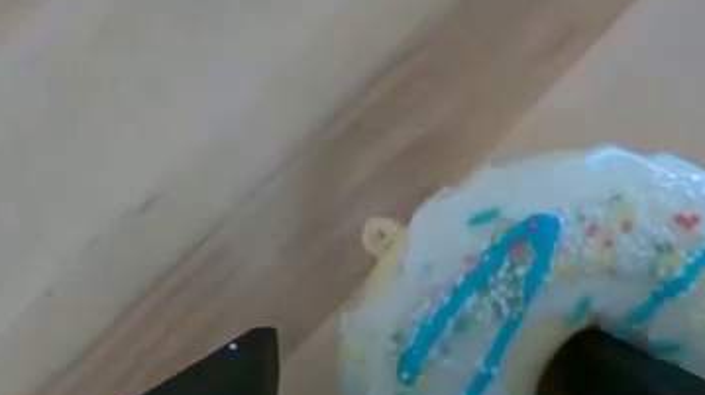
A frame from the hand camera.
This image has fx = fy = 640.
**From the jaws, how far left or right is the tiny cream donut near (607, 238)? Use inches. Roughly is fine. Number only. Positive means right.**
+1

